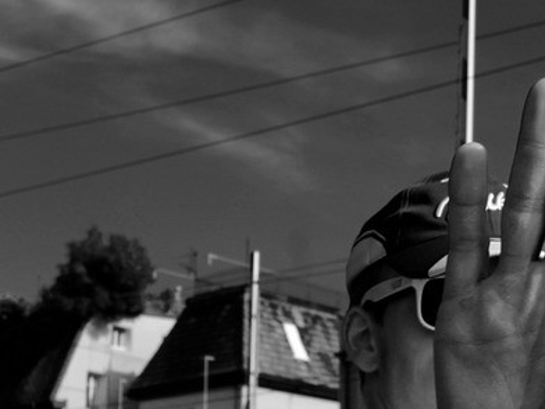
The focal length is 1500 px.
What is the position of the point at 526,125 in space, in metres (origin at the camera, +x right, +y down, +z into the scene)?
(0.26, -0.08, 1.52)

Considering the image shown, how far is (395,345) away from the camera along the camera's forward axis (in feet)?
8.38

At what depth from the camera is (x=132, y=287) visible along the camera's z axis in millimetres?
53886

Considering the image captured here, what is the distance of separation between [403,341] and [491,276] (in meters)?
1.01

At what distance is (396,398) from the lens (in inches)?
100

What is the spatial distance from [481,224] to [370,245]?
101 cm

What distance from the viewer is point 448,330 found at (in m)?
1.55

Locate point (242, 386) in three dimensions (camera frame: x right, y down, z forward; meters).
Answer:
(-0.92, 5.61, 46.36)

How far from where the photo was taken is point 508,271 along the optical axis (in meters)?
1.53

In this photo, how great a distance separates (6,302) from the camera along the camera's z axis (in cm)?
5839

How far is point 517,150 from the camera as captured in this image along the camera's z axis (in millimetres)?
1535

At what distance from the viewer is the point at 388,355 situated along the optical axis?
2.57 m

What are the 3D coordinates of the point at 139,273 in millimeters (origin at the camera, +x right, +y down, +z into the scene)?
(-4690, 2461, 53798)

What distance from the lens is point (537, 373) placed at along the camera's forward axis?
149cm
